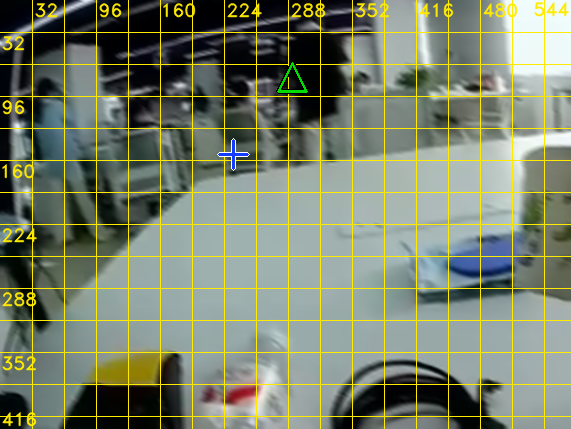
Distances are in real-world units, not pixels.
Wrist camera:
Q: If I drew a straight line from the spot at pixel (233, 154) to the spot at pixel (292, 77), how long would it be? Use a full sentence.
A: The vector from the spot at pixel (233, 154) to the spot at pixel (292, 77) has a length of 0.77 m.
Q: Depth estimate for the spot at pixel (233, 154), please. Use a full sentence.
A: Along the camera's viewing axis, the spot at pixel (233, 154) is 3.10 m out.
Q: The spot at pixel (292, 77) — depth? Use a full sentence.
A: Seen from the camera, the spot at pixel (292, 77) lies at a depth of 2.80 m.
